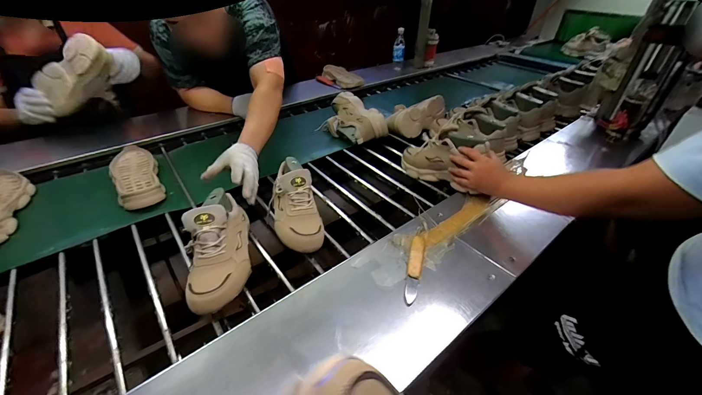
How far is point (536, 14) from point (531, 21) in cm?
5.2

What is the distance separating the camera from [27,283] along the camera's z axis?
0.670 m

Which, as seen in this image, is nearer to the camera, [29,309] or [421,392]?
[29,309]

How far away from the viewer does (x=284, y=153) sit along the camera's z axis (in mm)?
1069

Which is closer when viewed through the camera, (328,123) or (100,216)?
(100,216)

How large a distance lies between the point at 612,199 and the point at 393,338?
0.456 m

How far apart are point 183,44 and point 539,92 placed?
3.827 feet

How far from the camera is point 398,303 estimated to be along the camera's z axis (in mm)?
534

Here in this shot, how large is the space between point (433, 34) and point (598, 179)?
4.486ft

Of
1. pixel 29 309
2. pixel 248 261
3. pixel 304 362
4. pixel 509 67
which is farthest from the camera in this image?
pixel 509 67

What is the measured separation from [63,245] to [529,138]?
4.558 ft

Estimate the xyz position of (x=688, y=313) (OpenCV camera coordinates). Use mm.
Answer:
(562, 193, 508)

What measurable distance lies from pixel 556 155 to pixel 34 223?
150.9 cm

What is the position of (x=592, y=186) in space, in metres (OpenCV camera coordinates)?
(0.434, -0.021, 0.549)

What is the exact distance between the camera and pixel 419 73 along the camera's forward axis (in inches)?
64.00

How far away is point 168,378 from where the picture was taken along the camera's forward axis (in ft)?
1.382

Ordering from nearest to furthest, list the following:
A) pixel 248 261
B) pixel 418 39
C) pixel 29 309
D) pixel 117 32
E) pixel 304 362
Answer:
pixel 304 362 → pixel 248 261 → pixel 29 309 → pixel 117 32 → pixel 418 39

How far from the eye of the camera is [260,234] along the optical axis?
1113 millimetres

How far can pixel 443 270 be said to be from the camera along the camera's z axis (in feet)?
1.921

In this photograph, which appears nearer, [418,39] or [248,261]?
[248,261]

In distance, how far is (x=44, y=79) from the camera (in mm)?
921

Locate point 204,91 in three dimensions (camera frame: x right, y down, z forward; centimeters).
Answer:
(-55.7, -40.4, 116.3)

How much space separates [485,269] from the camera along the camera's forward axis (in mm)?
594
